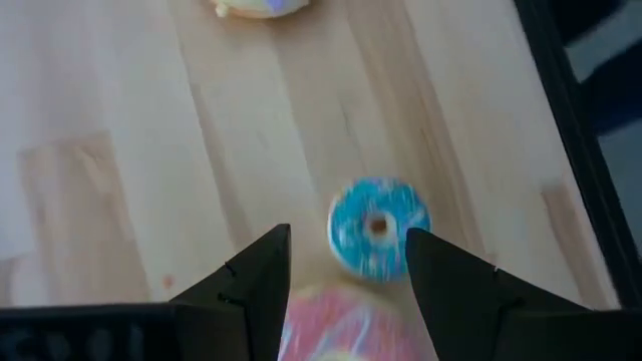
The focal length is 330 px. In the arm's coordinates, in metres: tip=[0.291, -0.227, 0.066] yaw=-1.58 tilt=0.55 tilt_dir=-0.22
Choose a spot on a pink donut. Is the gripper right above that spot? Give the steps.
Pink donut: at (353, 323)
Going straight down, the gripper lands at: (333, 242)
Offset right in the image ~ 0.009 m
Offset up in the image ~ -0.038 m
Image right, in the arm's axes = (cos(yaw), sin(yaw)) = (cos(-1.58), sin(-1.58)) = (-0.009, -1.000)
Image up, in the arm's axes = (-sin(yaw), cos(yaw)) = (1.000, -0.009)
Move = offset right * image right + offset up * image up = 0.009 * (-0.009, -1.000) + (-0.038) * (1.000, -0.009) = (-0.038, -0.009) m
New position = tip + move = (0.291, -0.227) + (-0.038, -0.009) = (0.253, -0.236) m
Length of the move = sqrt((-0.038)**2 + (-0.009)**2) = 0.039 m
Lined up (within 0.02 m)? 0.039 >= 0.02, so no
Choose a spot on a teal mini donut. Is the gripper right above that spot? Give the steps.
Teal mini donut: at (379, 228)
Going straight down, the gripper lands at: (333, 242)
Offset right in the image ~ 0.023 m
Offset up in the image ~ 0.007 m
Image right, in the arm's axes = (cos(yaw), sin(yaw)) = (cos(-1.58), sin(-1.58)) = (-0.009, -1.000)
Image up, in the arm's axes = (-sin(yaw), cos(yaw)) = (1.000, -0.009)
Move = offset right * image right + offset up * image up = 0.023 * (-0.009, -1.000) + 0.007 * (1.000, -0.009) = (0.007, -0.023) m
New position = tip + move = (0.291, -0.227) + (0.007, -0.023) = (0.298, -0.250) m
Length of the move = sqrt(0.007**2 + (-0.023)**2) = 0.024 m
Lined up (within 0.02 m)? 0.024 >= 0.02, so no
